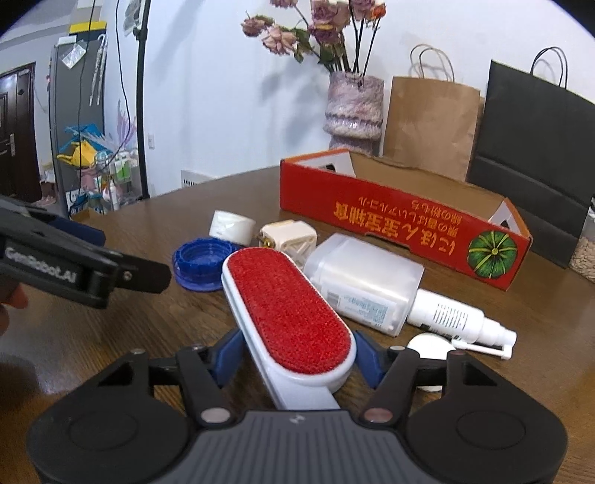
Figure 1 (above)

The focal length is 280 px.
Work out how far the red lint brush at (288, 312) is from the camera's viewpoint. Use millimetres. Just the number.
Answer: 141
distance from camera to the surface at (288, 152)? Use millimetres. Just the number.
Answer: 795
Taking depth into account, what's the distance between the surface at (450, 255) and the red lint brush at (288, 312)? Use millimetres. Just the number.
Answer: 228
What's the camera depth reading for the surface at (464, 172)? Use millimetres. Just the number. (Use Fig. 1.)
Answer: 446
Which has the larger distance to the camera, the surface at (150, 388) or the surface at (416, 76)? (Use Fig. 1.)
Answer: surface at (416, 76)
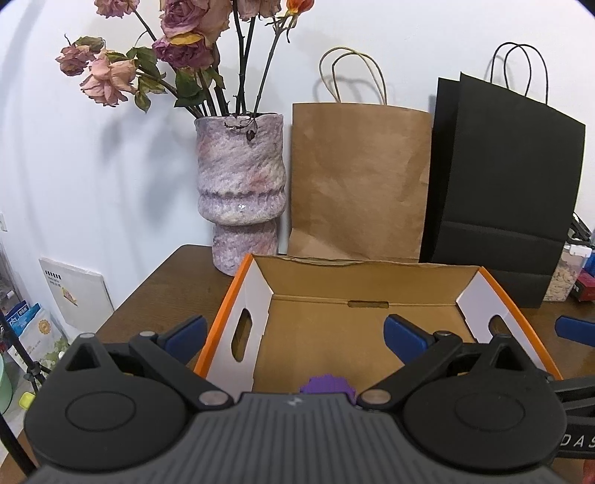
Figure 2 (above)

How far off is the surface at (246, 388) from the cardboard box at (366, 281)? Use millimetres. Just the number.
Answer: 203
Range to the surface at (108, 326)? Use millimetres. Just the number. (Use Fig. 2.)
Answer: 302
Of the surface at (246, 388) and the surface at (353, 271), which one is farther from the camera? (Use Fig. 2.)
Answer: surface at (353, 271)
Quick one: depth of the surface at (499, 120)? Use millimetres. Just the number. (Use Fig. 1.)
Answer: 337
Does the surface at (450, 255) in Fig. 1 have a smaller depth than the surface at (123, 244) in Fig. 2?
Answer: Yes
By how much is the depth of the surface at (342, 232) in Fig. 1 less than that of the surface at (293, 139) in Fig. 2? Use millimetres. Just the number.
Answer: 55
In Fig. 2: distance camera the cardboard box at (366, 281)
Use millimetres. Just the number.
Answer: 355
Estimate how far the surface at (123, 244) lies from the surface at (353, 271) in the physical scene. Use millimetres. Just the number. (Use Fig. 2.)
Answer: 556
